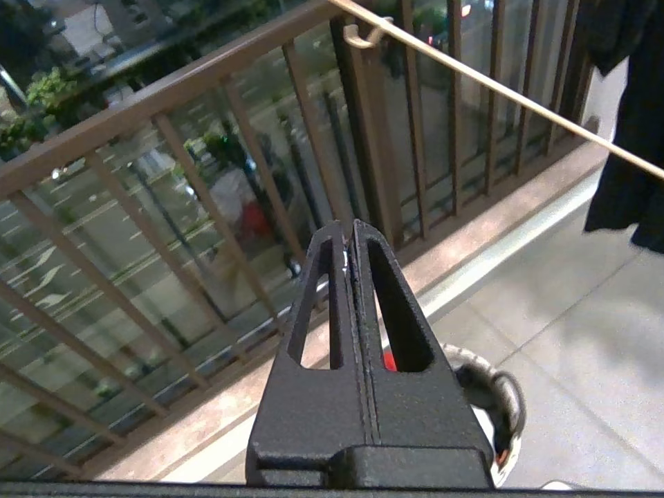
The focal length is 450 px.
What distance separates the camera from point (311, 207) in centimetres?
113.8

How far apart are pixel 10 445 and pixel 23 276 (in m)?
0.502

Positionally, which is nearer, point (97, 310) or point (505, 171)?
point (97, 310)

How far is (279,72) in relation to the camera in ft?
2.935

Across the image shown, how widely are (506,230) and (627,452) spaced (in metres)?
0.683

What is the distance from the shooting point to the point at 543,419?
4.256 feet

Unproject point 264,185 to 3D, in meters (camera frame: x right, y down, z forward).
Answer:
(-0.154, -0.144, 1.017)

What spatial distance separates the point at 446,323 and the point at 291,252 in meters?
0.685

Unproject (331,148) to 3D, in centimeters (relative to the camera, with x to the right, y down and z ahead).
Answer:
(-0.3, -23.8, 107.7)

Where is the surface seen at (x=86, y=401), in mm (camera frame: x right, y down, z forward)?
(-617, 383, 1095)

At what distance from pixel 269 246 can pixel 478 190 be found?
0.720m

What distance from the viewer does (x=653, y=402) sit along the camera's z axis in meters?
1.252

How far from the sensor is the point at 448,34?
1066 millimetres

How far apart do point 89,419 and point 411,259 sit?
1015 millimetres

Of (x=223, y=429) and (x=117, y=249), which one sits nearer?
(x=117, y=249)

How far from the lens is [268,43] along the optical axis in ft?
2.736

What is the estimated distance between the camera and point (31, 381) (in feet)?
3.212

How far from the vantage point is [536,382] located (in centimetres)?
136.7

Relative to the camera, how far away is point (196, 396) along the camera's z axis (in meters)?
1.287

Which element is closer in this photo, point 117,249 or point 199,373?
point 117,249

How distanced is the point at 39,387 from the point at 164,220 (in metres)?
0.500
